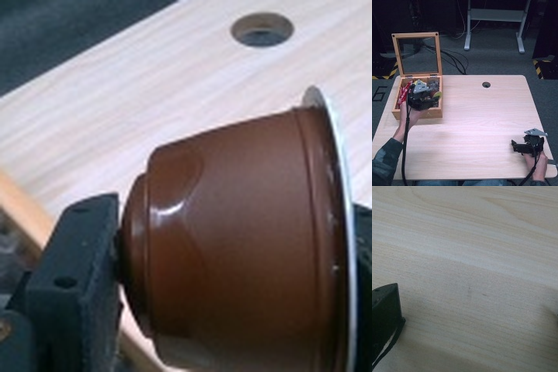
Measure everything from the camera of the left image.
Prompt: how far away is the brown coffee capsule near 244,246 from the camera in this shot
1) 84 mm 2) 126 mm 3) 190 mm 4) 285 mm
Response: 1

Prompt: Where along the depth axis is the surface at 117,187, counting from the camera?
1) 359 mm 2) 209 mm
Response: 1

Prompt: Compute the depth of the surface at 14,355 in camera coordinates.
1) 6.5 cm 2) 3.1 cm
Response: 1

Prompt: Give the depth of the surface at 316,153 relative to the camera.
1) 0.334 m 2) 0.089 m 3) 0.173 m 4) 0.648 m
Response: 2

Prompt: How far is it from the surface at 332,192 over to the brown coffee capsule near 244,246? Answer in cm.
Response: 1.6 cm

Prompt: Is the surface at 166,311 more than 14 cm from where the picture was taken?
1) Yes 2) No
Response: 2

